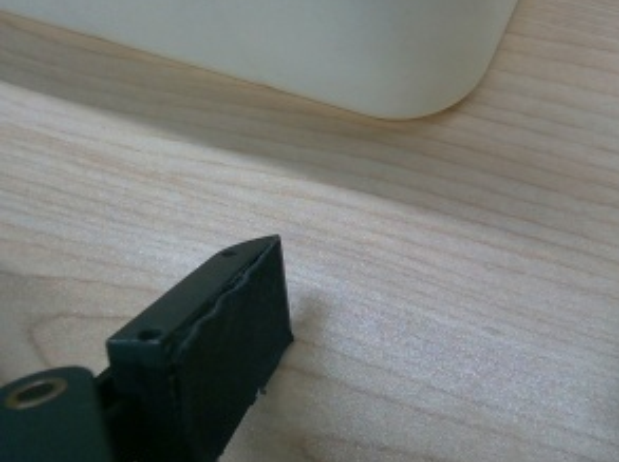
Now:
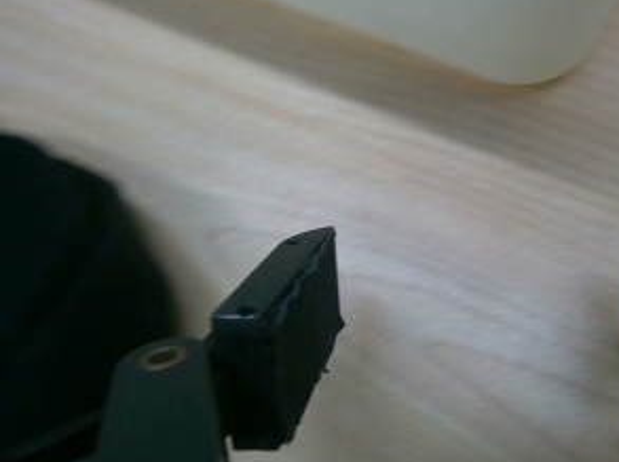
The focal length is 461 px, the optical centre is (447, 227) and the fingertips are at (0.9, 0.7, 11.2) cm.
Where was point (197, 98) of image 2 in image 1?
[30, 160]
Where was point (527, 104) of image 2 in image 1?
[418, 139]
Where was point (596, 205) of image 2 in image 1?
[501, 247]
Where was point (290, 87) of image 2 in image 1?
[147, 140]
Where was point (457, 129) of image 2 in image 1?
[340, 173]
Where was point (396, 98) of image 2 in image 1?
[270, 143]
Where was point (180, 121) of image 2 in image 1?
[4, 189]
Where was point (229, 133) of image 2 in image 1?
[68, 199]
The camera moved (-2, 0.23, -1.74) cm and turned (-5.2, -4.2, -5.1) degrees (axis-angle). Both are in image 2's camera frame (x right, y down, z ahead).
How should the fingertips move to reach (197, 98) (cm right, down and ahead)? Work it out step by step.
In image 1: (30, 160)
Lens distortion: small
Without the rotation = (30, 160) rotated by (5.2, 4.2, 5.1) degrees = (89, 88)
Shift in x = 89 - 197 = -108 px
Pixels from centre = 89 - 447 = -358 px
Depth = (focal length · move right - pixels from centre · move ahead) / shift = (461 · (-2) - (-358) · (-1.74)) / (-108) = (-922 - 622.92) / (-108) = -1544.92 / (-108) = 14.3 cm
Right of the camera = (x - centre x) · depth / focal length = (197 - 447) · 14.3 / 461 = -7.8 cm
Down from the camera = (y - centre y) · depth / focal length = (98 - 227) · 14.3 / 461 = -4.0 cm
From the fingertips = (right, down, depth) - fingertips = (-7.8, -4.0, 14.3) - (0.9, 0.7, 11.2) = (-8.7, -4.7, 3.1) cm
Between the fingers? no
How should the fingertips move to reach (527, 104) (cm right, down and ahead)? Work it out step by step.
In image 1: (418, 139)
Lens distortion: small
Without the rotation = (418, 139) rotated by (5.2, 4.2, 5.1) degrees = (462, 94)
Shift in x = 462 - 527 = -65 px
Pixels from centre = 462 - 447 = 15 px
Depth = (focal length · move right - pixels from centre · move ahead) / shift = (461 · (-2) - 15 · (-1.74)) / (-65) = (-922 - (-26.1)) / (-65) = -895.9 / (-65) = 13.8 cm
Right of the camera = (x - centre x) · depth / focal length = (527 - 447) · 13.8 / 461 = 2.4 cm
Down from the camera = (y - centre y) · depth / focal length = (104 - 227) · 13.8 / 461 = -3.7 cm
From the fingertips = (right, down, depth) - fingertips = (2.4, -3.7, 13.8) - (0.9, 0.7, 11.2) = (1.5, -4.4, 2.6) cm
Between the fingers? no
